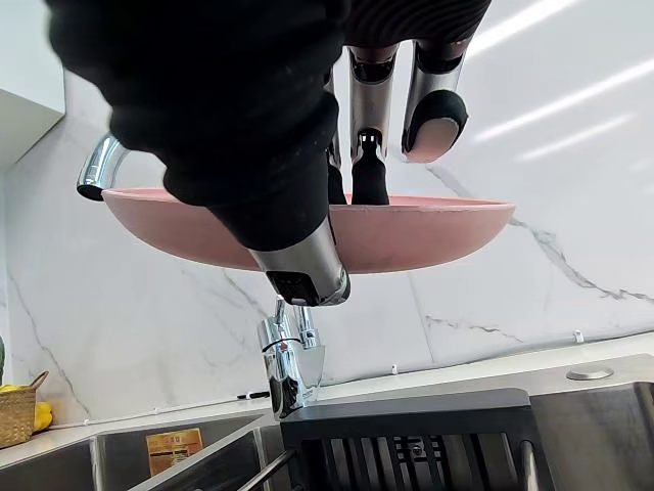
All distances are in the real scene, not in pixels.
Distance, pixel column 277, row 238 to pixel column 492, row 301?
Answer: 374 millimetres
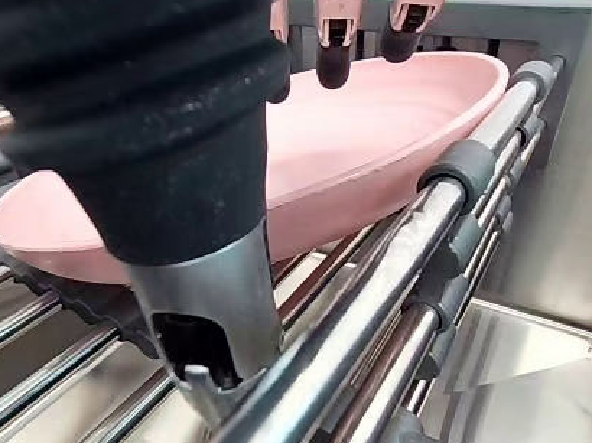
Distance, pixel column 111, row 326 to pixel column 257, row 218?
Answer: 129 millimetres
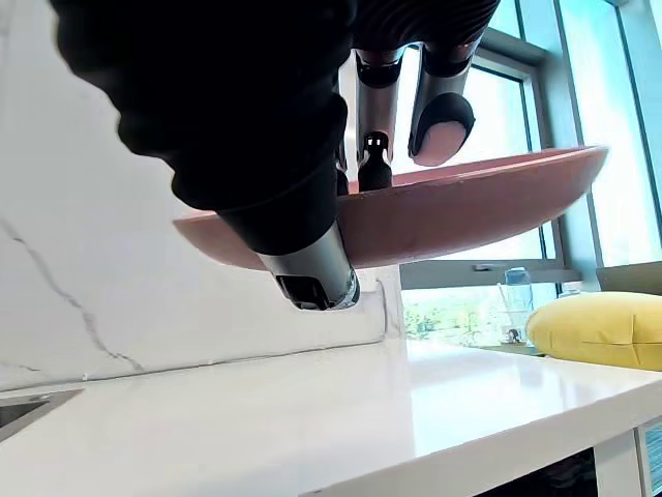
Distance, pixel column 343, row 330 to pixel column 118, row 262?
Answer: 436 millimetres
